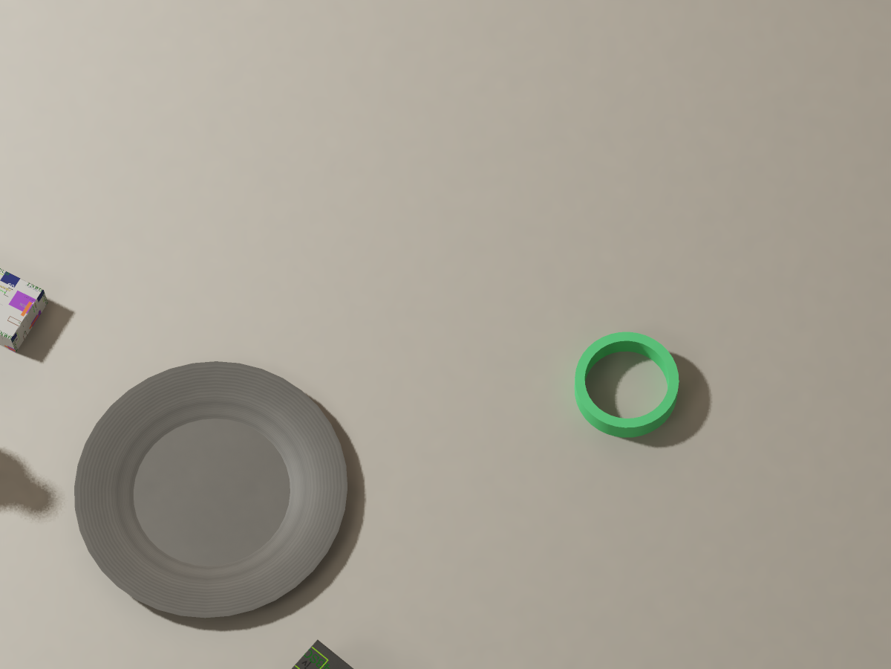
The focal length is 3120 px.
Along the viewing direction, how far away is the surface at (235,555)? 278 cm
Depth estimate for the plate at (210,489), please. 280 cm
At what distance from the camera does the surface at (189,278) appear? 289 cm
